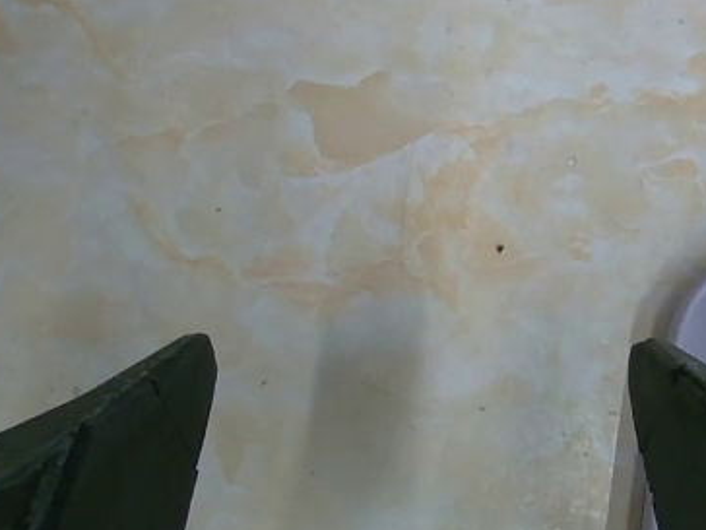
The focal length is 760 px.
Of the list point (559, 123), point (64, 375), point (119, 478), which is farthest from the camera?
point (559, 123)

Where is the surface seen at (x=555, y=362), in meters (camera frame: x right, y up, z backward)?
(0.060, -0.029, -0.222)

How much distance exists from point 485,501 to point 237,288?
0.093m

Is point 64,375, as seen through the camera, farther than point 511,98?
No

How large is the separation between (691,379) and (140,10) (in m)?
0.187

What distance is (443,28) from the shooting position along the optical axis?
236mm

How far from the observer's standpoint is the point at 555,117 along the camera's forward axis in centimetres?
23.4

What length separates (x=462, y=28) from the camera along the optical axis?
0.776 feet

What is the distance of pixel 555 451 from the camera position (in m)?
0.218

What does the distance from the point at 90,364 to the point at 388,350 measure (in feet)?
0.269

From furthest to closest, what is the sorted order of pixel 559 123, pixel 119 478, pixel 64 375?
pixel 559 123, pixel 64 375, pixel 119 478

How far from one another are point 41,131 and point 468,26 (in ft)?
0.429

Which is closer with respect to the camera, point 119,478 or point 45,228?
point 119,478

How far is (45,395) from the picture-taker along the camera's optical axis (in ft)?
0.688

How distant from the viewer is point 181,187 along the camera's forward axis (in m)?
0.221

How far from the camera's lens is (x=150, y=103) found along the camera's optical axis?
22.5cm

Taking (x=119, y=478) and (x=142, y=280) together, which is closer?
(x=119, y=478)

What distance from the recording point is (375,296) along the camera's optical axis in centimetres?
22.1

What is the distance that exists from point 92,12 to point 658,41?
6.99 inches

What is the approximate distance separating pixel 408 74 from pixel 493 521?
0.135m

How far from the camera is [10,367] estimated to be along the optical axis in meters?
0.210

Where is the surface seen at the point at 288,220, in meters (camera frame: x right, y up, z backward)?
(-0.018, 0.013, -0.222)

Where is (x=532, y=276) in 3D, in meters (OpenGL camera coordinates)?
(0.054, -0.003, -0.225)
